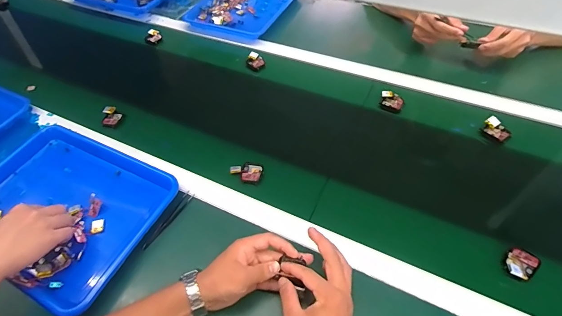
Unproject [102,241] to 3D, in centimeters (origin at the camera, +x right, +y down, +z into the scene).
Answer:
(-28.0, 13.1, 51.3)

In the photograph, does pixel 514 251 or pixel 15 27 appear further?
pixel 15 27

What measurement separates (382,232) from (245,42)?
0.57 m

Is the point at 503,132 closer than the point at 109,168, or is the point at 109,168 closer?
the point at 109,168

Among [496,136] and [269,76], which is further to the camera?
[269,76]

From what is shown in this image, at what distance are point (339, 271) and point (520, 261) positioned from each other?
0.919 feet

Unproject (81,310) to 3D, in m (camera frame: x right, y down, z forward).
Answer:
(-0.261, 0.200, 0.429)

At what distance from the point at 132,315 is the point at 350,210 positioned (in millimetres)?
363

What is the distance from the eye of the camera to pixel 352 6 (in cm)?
97.8

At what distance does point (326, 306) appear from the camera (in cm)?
38.5

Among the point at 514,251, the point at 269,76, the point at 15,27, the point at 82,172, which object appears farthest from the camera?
the point at 15,27

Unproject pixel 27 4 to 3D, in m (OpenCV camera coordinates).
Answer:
(-0.913, -0.552, 1.145)

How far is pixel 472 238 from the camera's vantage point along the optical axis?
54.2 centimetres

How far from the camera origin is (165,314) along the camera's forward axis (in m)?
0.41

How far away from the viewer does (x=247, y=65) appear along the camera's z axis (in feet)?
2.67

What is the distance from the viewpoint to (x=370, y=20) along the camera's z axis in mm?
953

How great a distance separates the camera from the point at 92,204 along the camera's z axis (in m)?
0.54

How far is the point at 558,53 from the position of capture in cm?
85.0

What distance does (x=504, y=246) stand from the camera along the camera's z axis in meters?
0.53

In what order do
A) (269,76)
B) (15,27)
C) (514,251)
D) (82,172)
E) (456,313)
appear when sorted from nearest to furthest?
(456,313), (514,251), (82,172), (269,76), (15,27)

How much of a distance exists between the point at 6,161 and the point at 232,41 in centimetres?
56.7

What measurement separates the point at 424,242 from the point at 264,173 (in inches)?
11.01

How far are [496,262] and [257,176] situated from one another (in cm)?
37.6
